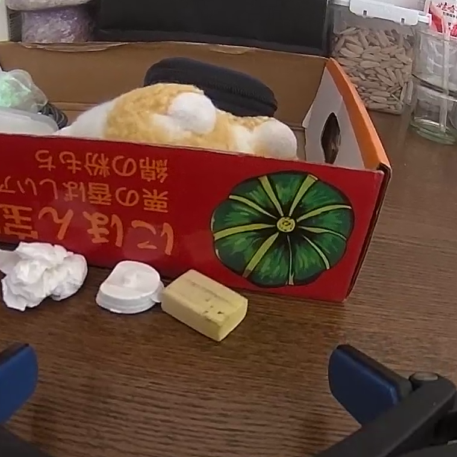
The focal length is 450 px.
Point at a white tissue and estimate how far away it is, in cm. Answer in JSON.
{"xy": [38, 270], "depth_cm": 18.3}
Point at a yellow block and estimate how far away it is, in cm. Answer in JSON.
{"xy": [195, 300], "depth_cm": 18.1}
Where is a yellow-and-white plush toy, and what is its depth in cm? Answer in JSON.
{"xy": [178, 115], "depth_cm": 17.7}
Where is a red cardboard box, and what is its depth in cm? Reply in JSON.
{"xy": [259, 223], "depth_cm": 17.9}
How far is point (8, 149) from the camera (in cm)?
17.9
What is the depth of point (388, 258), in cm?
22.9
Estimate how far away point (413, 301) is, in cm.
20.0
